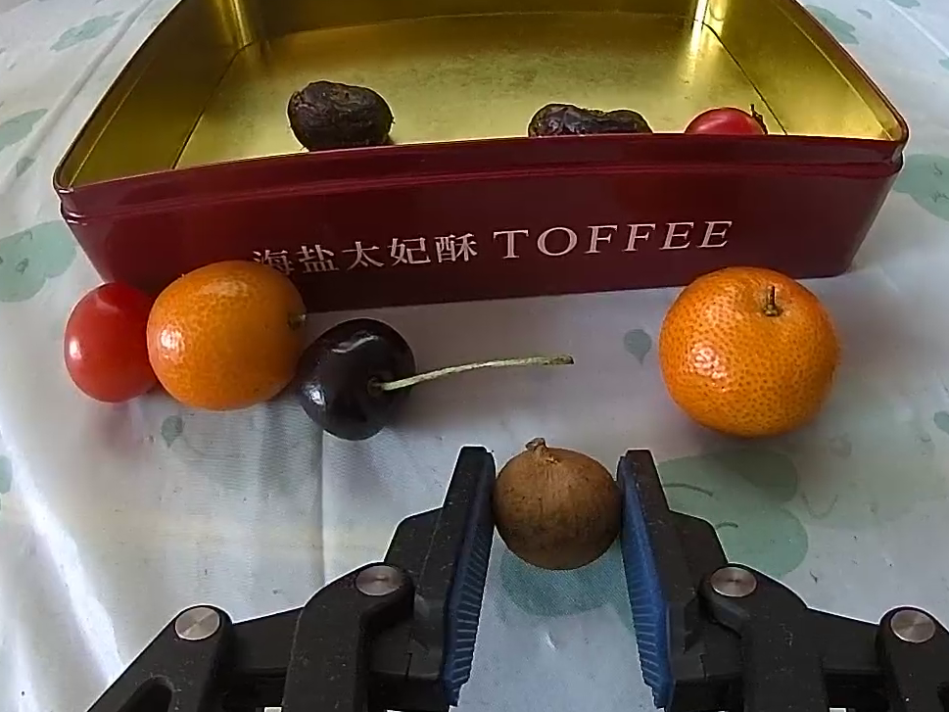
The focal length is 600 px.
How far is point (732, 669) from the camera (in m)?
0.064
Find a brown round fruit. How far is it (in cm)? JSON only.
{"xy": [557, 501], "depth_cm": 10.5}
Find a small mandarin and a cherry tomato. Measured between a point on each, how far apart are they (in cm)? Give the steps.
Small mandarin: at (747, 347), depth ≈ 12.0 cm
Cherry tomato: at (106, 329), depth ≈ 12.0 cm
Difference across the image ≈ 15.2 cm
Depth difference = 12.0 - 12.0 = 0.0 cm
Straight-line distance = √(difference across the image² + depth difference²) = √(15.2² + 0.0²) = 15.2 cm
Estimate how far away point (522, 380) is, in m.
0.146
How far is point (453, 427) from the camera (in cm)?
13.7
